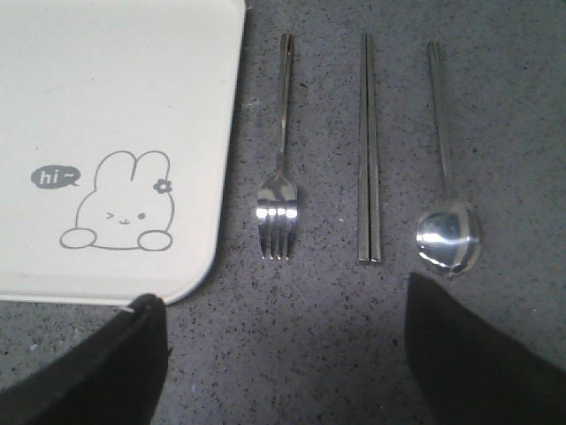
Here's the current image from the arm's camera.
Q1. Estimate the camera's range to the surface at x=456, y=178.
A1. 0.28m

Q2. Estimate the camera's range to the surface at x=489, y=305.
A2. 0.24m

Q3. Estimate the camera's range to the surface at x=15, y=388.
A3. 0.07m

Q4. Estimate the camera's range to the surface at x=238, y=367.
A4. 0.23m

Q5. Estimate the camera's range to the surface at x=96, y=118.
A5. 0.31m

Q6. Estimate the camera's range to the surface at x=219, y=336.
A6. 0.24m

